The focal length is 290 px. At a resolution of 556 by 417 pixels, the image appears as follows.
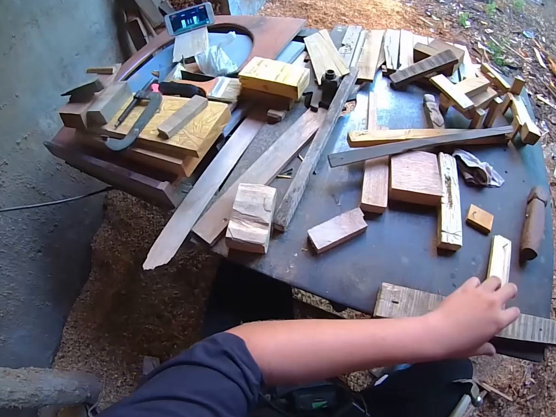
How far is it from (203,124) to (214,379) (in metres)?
0.38

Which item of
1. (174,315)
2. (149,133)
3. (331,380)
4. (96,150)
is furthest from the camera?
(174,315)

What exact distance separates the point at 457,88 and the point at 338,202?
0.33 m

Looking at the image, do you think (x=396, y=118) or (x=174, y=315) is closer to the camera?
(x=396, y=118)

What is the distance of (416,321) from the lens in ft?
0.91

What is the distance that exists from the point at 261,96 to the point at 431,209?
0.41 m

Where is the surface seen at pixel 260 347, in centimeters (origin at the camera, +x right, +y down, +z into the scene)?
(-1.8, 14.6, 28.0)

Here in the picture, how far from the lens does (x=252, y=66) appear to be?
1.858ft

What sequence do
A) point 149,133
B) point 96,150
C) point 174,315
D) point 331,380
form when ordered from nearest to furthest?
1. point 331,380
2. point 149,133
3. point 96,150
4. point 174,315

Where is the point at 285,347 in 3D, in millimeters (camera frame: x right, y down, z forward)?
(8, 144, 278)

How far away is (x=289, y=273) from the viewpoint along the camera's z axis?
416mm

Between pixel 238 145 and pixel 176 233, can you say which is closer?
pixel 176 233

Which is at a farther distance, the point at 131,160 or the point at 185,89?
the point at 185,89

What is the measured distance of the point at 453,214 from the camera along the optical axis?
412mm

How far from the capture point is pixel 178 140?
1.469ft

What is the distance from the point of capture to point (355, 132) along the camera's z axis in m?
0.47

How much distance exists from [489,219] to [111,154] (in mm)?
721

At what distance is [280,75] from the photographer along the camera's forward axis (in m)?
0.55

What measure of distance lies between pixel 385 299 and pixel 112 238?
3.671ft

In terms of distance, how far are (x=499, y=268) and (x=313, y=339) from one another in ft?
1.08

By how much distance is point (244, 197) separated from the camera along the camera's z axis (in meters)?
0.43

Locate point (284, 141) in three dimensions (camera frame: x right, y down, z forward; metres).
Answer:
(0.013, -0.123, 0.527)

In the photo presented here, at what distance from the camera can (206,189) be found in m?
0.51
